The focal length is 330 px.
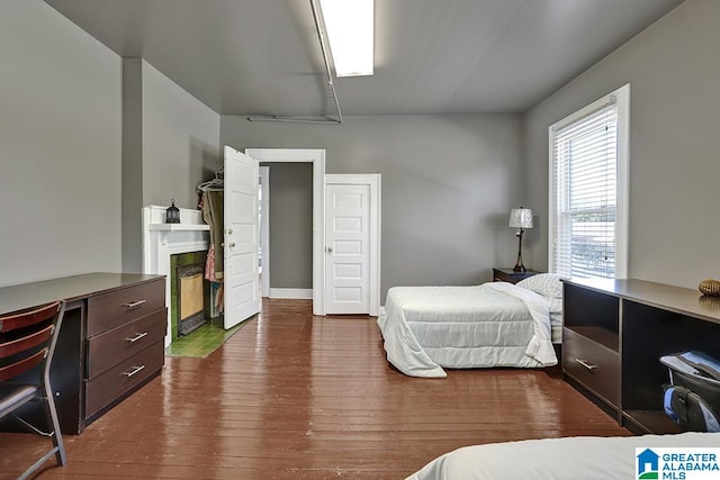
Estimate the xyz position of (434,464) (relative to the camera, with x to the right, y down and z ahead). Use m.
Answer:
(0.19, 0.58, 0.86)

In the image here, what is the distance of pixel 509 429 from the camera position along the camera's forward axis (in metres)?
2.04

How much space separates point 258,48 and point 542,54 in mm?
2512

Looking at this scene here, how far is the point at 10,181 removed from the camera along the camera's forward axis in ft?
7.05

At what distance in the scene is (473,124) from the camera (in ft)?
15.1

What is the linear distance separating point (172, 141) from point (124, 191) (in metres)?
0.82

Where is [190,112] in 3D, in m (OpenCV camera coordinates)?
(-1.99, -1.50, 3.94)

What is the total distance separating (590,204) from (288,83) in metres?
3.30

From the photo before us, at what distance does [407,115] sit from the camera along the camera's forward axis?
461cm

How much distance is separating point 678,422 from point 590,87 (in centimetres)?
291

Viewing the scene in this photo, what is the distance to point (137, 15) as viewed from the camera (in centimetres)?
246

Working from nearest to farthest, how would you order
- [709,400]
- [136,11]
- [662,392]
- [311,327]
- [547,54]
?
[709,400], [662,392], [136,11], [547,54], [311,327]

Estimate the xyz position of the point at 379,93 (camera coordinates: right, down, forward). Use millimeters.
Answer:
(227, -1685, 3857)

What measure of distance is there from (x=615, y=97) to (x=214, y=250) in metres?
4.38

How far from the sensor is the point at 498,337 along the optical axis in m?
2.88

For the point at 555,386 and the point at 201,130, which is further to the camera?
the point at 201,130

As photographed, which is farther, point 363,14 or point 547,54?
point 547,54

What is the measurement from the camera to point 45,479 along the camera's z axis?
1605mm

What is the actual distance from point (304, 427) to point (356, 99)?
3.48 meters

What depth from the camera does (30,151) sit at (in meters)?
2.26

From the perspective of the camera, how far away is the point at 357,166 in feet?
15.3

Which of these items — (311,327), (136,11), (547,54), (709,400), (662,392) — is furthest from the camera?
(311,327)

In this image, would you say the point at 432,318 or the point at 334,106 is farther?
the point at 334,106
